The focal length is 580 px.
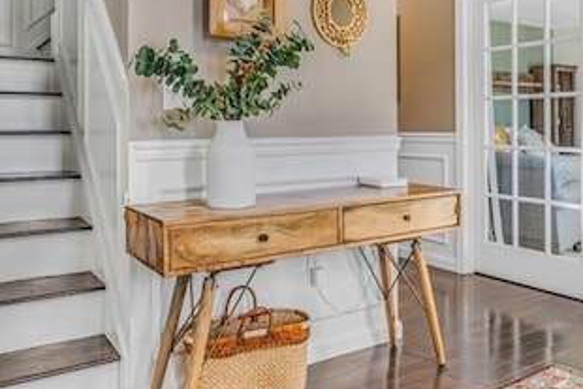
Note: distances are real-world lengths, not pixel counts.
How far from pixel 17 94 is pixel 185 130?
1200mm

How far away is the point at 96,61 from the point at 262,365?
1.39 m

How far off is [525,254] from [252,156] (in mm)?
2390

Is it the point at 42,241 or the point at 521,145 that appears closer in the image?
the point at 42,241

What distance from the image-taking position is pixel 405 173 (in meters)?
4.52

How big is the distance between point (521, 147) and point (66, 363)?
9.52ft

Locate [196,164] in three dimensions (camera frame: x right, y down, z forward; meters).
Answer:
(-0.37, -0.13, 2.29)

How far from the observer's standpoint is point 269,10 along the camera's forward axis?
236 cm

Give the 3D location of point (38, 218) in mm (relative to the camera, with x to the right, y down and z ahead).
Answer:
(-1097, 95, 2578)

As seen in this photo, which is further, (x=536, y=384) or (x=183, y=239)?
(x=536, y=384)

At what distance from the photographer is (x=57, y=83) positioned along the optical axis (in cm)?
324

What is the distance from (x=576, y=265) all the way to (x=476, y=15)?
1.73m

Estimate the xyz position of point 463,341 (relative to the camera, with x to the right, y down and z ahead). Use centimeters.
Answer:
(83, 69, 289)

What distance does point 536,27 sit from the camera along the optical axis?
138 inches

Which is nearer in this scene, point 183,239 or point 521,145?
point 183,239

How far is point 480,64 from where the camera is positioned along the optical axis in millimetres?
3871

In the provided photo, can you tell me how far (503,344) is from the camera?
2.83 meters

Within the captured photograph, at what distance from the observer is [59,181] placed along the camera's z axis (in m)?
2.59

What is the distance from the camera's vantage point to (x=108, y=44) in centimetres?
226

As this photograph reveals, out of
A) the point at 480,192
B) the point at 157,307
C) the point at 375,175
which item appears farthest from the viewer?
the point at 480,192

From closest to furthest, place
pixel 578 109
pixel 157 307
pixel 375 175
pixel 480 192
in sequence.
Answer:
pixel 157 307 < pixel 375 175 < pixel 578 109 < pixel 480 192

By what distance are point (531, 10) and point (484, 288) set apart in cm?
178

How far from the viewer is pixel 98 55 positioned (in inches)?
93.2
